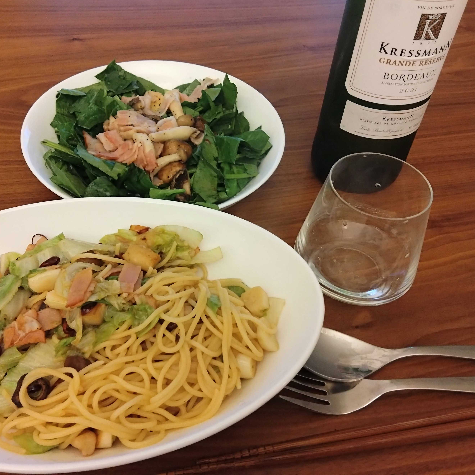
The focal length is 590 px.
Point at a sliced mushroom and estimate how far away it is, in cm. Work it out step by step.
Pixel: (173, 133)
Edge pixels: (149, 137), (197, 130)
Apparent size = sqrt((197 - 149)^2 + (137 - 130)^2) = 49 px
Physical size: about 3.6 cm
Distance = focal length * physical size / apparent size = 590 * 3.6 / 49 = 43.3 cm
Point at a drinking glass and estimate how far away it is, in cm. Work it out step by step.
Pixel: (367, 228)
Edge pixels: (345, 301), (389, 155)
Apparent size = sqrt((389 - 345)^2 + (301 - 155)^2) = 152 px
Physical size: about 9.7 cm
Distance = focal length * physical size / apparent size = 590 * 9.7 / 152 = 37.7 cm
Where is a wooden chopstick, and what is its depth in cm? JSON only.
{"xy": [368, 431], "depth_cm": 30.5}
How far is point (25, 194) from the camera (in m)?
0.431
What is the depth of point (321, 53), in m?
0.597
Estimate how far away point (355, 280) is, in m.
0.376
